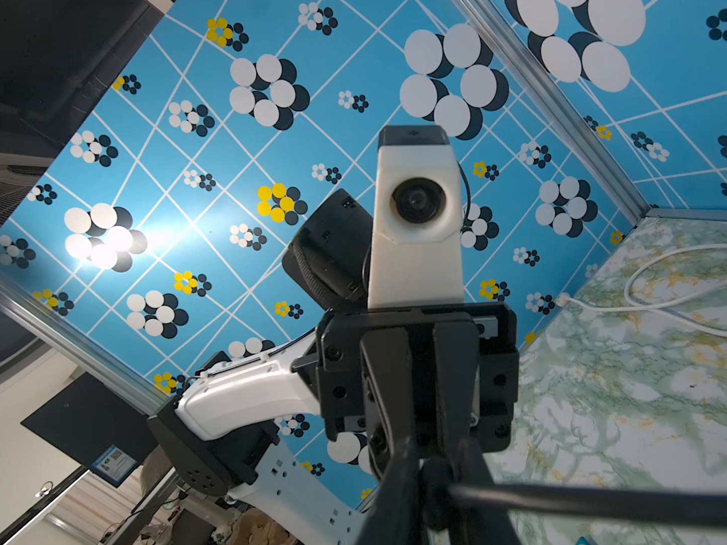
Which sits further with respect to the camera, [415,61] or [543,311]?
[543,311]

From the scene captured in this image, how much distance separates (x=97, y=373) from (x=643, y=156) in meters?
1.20

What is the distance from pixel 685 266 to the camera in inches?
18.15

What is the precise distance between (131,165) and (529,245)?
0.85m

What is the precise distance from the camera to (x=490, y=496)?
65 mm

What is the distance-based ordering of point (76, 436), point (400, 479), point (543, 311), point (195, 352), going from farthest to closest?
point (76, 436) > point (195, 352) > point (543, 311) > point (400, 479)

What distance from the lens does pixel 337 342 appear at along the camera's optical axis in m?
0.17

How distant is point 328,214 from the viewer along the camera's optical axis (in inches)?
9.52

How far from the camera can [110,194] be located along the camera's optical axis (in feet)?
2.62

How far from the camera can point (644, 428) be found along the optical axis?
1.225 ft

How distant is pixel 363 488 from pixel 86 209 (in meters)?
0.93

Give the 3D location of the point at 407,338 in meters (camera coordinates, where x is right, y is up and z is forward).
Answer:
(0.021, -0.027, 0.151)

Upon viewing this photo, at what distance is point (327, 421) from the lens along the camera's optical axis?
18.7 centimetres

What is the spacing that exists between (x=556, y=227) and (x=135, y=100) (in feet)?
2.98

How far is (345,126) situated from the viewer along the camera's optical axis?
715 millimetres

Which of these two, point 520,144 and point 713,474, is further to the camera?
point 520,144

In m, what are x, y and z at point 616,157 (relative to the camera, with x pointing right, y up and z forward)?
(0.526, 0.224, 0.618)

